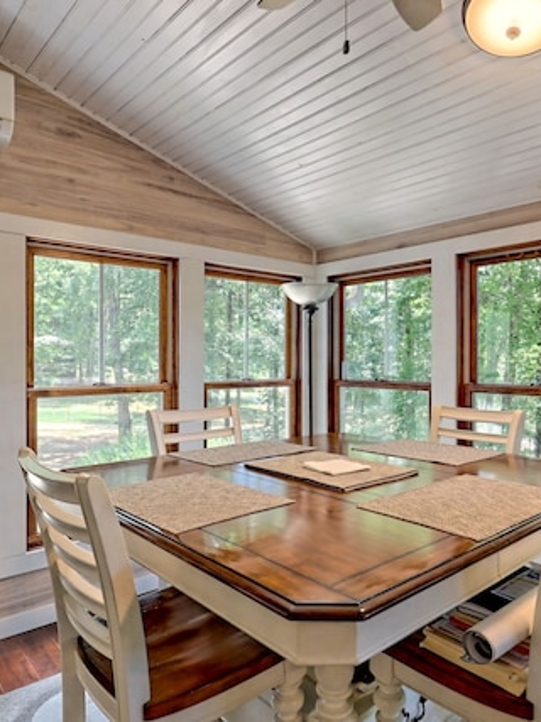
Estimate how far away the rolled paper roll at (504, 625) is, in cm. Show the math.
Edge pixels: (463, 647), (537, 599)
Physical size ≈ 17.0 cm
Size in the image = √((537 − 463)² + (647 − 599)²) = 88 px
Focal length ≈ 540 px
Depth = focal length × physical size / size in the image = 540 × 17.0 / 88 = 104.3 cm
